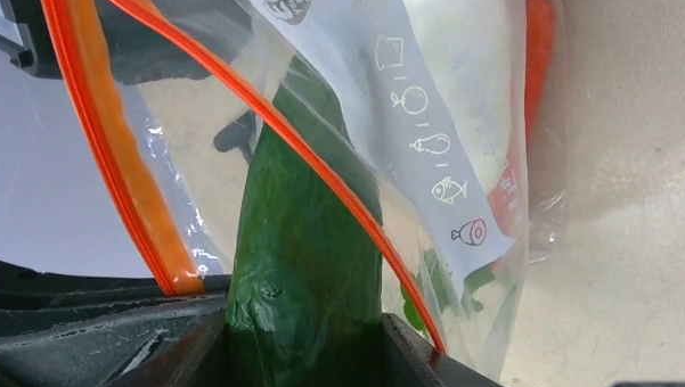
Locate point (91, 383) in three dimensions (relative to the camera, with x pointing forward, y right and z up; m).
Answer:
(0.147, -0.078, -0.059)

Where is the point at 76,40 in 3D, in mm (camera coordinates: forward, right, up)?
(117, -65, 37)

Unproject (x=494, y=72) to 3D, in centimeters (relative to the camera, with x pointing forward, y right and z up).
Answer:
(21.6, 6.4, 5.2)

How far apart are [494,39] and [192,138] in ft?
1.459

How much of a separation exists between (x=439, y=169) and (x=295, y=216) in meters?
0.077

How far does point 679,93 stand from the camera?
9.76 inches

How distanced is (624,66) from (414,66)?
0.151 m

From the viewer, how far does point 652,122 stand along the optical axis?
261 mm

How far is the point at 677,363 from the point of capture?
1.005 ft

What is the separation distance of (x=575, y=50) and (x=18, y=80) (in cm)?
57.5

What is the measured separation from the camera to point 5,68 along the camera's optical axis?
1.780ft

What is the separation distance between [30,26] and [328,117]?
167 mm

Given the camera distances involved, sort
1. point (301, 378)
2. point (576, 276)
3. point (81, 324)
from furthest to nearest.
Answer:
1. point (576, 276)
2. point (81, 324)
3. point (301, 378)

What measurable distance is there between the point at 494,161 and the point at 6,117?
1.815ft

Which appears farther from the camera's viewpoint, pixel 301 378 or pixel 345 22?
pixel 345 22

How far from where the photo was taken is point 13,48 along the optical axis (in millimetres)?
248

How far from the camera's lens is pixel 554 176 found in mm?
307

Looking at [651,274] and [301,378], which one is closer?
[301,378]

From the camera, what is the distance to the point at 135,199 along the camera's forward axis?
13.9 cm

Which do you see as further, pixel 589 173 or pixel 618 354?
pixel 618 354

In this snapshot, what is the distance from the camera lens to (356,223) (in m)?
0.131

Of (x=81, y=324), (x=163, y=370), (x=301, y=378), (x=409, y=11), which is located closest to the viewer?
(x=163, y=370)

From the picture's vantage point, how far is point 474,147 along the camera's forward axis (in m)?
0.229
